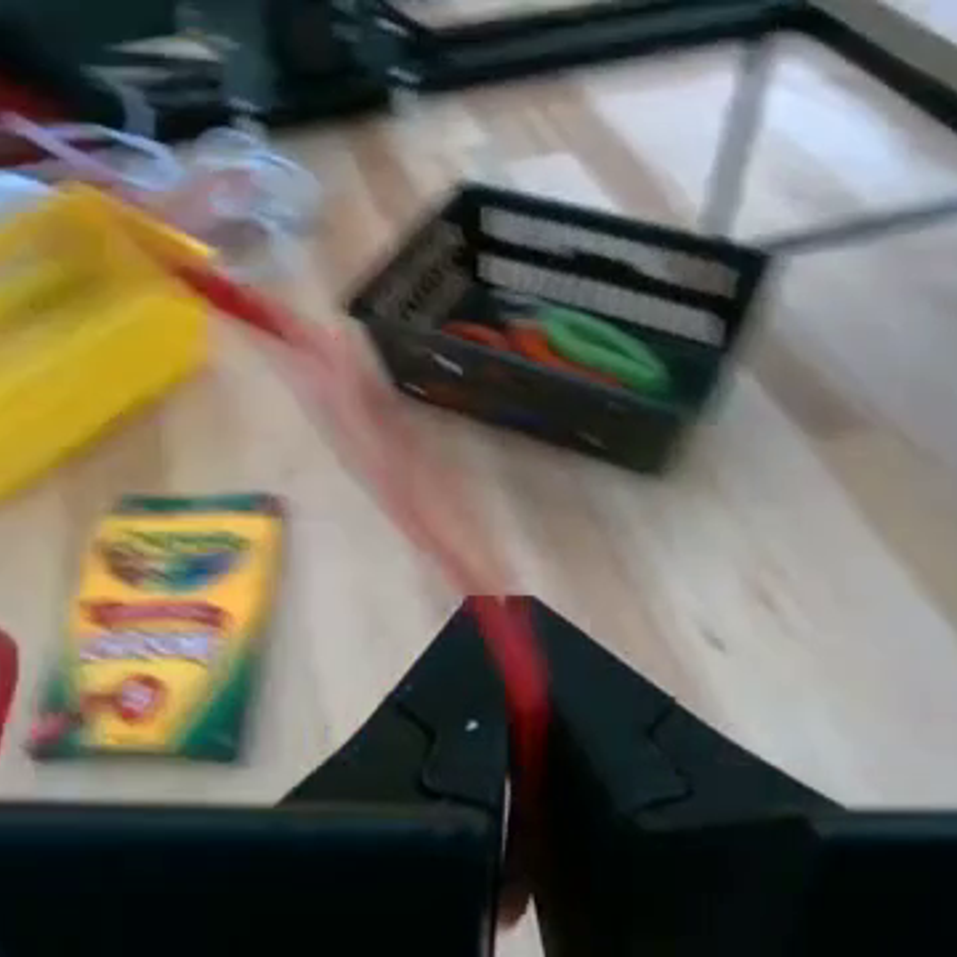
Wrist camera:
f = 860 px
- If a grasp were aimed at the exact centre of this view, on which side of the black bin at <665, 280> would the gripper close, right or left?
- Left.
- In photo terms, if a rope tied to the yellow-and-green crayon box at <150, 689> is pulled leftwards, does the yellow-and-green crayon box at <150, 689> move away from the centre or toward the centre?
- Away from the centre.
